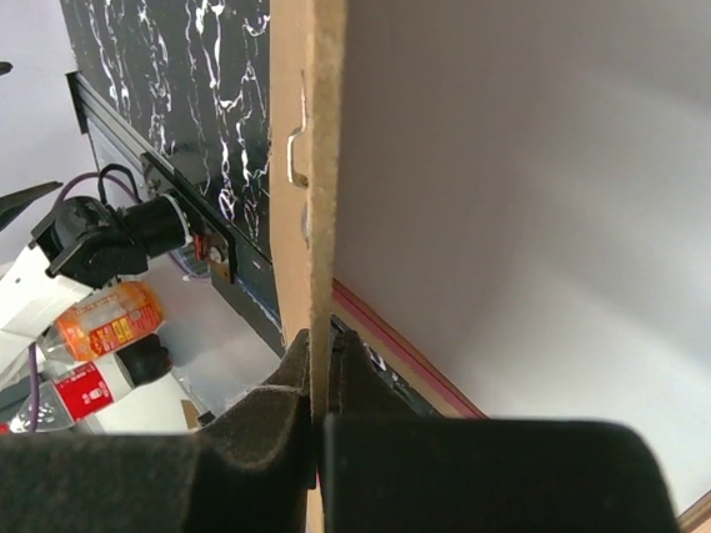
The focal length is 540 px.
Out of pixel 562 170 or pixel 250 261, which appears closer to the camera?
pixel 562 170

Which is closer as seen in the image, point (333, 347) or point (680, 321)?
point (333, 347)

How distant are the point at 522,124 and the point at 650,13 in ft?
0.23

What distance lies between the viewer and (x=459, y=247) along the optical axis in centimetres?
31.2

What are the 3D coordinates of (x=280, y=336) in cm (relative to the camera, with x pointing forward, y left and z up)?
(56.5, 7.8, -7.3)

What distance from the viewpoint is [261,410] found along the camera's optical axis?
0.286 feet

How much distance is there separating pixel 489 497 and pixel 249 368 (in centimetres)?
68.5

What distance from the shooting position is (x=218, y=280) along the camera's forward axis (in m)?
0.64

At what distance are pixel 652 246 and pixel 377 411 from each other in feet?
0.61

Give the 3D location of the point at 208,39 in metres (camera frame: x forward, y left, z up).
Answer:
(0.432, 0.117, 0.180)

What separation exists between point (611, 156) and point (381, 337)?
21.9 cm

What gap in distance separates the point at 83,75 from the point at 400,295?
0.59 meters

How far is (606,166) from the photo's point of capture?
22.5 cm

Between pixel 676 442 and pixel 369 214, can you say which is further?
pixel 369 214

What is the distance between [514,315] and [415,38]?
0.511 ft

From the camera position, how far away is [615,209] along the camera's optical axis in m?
0.23

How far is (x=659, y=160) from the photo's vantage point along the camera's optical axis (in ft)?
0.68

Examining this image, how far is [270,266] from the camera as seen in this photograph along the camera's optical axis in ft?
1.71

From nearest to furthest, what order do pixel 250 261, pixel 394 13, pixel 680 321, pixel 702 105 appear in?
pixel 702 105 → pixel 680 321 → pixel 394 13 → pixel 250 261

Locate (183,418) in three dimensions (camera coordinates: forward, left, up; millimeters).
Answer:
(1165, 373, -330)

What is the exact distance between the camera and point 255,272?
0.55 metres

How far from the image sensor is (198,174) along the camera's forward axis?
559mm

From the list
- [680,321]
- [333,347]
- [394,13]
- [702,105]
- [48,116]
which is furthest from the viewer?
[48,116]
